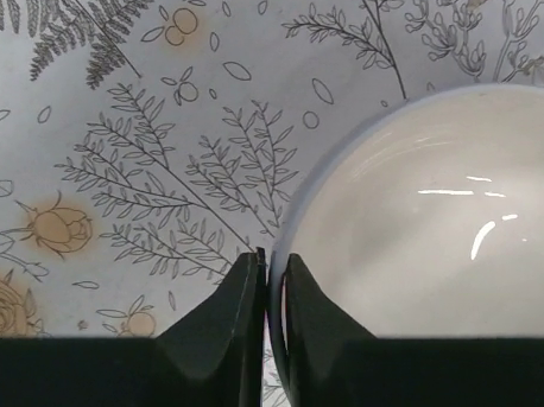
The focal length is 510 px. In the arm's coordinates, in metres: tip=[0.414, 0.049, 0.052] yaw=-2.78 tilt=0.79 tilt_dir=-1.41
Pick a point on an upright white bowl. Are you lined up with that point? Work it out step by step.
Upright white bowl: at (500, 235)
Where the gripper would land if lowered straight down: (252, 233)
Offset right in the image ≈ 0.081 m
Offset up in the image ≈ 0.002 m
Image right, in the arm's axes = (cos(yaw), sin(yaw)) = (cos(-2.78), sin(-2.78)) = (-0.935, -0.354)
Image up, in the arm's axes = (-sin(yaw), cos(yaw)) = (0.354, -0.935)
Move = offset right × image right + offset up × image up = 0.081 × (-0.935, -0.354) + 0.002 × (0.354, -0.935) = (-0.075, -0.031) m
New position = tip + move = (0.414, 0.049) + (-0.075, -0.031) = (0.339, 0.018) m
Length of the move = √((-0.075)² + (-0.031)²) = 0.081 m
Lined up (within 0.02 m)? 0.081 ≥ 0.02, so no
